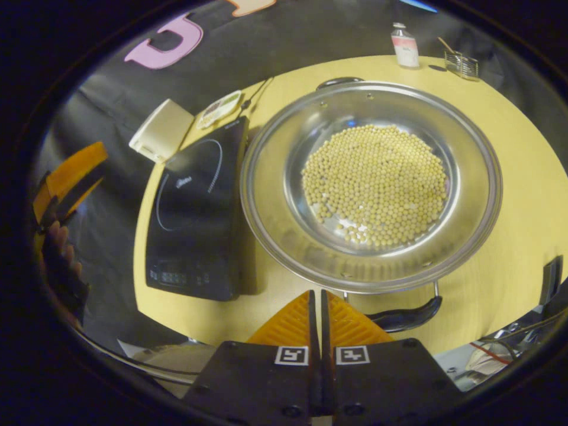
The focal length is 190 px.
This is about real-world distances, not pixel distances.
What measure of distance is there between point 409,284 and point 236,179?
24.4 centimetres

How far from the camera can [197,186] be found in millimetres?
285

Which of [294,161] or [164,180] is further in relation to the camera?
[164,180]

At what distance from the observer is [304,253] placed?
0.183 meters

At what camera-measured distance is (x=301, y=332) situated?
84 mm

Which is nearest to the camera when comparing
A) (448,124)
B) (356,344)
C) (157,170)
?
(356,344)

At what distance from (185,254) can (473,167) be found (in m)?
0.389

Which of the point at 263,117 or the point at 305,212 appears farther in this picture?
the point at 263,117

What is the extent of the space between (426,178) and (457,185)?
40mm

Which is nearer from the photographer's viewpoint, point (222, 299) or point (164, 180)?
point (222, 299)

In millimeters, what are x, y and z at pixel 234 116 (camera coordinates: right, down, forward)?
(-145, -295, 444)

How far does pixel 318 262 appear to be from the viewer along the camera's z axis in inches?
6.78

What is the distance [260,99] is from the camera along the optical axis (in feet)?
1.432

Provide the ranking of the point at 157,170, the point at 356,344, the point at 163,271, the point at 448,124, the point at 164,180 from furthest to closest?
the point at 157,170 > the point at 164,180 > the point at 163,271 > the point at 448,124 > the point at 356,344

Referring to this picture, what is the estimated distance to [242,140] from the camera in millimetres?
288

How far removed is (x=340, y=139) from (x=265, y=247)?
0.187 metres

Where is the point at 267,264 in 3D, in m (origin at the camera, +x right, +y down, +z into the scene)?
(-0.023, 0.077, 0.247)

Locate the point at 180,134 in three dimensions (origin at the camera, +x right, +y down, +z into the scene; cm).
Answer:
(-36.0, -29.7, 52.0)

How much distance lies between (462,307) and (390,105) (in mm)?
306

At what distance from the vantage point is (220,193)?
253 mm

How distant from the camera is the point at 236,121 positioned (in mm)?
321

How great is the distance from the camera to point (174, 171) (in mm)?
345
